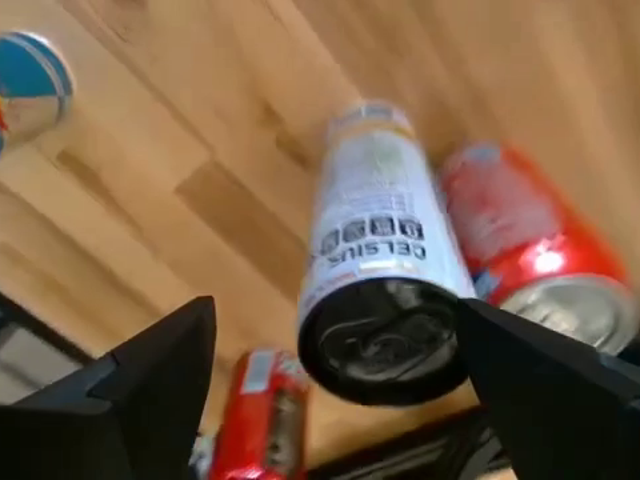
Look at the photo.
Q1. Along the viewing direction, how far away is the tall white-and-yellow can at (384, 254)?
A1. roughly 125mm

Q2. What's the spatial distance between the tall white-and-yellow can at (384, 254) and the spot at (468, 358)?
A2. roughly 37mm

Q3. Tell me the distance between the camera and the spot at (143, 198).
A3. roughly 287mm

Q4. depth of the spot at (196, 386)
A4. roughly 88mm

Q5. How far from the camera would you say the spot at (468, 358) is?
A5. roughly 100mm

